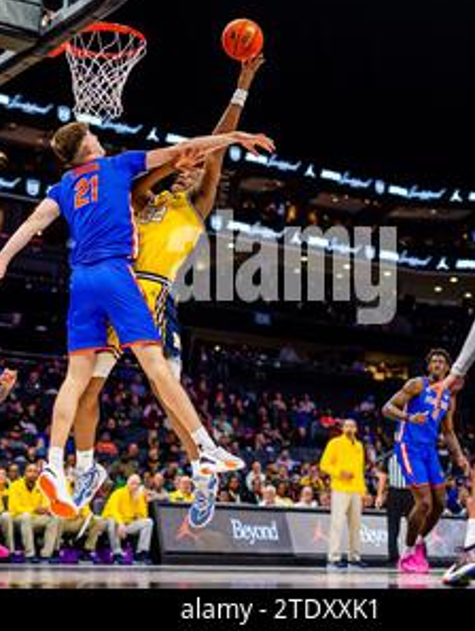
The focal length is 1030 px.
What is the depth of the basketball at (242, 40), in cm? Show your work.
Edge pixels: (242, 18), (242, 62)
True size ≈ 32.5 cm
Size in pixels = 62 − 18 = 44 px
Distance = focal length × true size / size in pixels = 1030 × 32.5 / 44 = 760.8 cm
